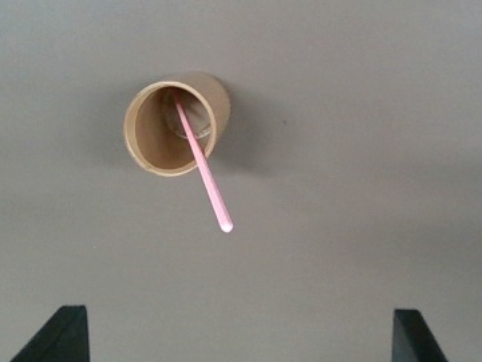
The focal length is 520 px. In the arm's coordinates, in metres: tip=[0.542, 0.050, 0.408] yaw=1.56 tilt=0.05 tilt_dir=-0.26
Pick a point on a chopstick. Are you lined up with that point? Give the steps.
Chopstick: at (209, 185)
Where the gripper would land: (271, 126)
Gap right in the image ≈ -0.046 m
Gap up in the image ≈ -0.023 m
Image right, in the arm's axes = (cos(yaw), sin(yaw)) = (cos(1.56), sin(1.56)) = (0.011, 1.000)
Image up, in the arm's axes = (-sin(yaw), cos(yaw)) = (-1.000, 0.011)
Move = gap right * image right + gap up * image up = -0.046 * (0.011, 1.000) + (-0.023) * (-1.000, 0.011) = (0.022, -0.046) m
Goal = tip + move = (0.542, 0.050) + (0.022, -0.046) = (0.564, 0.004) m
Length of the move = sqrt(0.022^2 + (-0.046)^2) = 0.051 m
Lined up (within 0.02 m)? 0.051 >= 0.02, so no
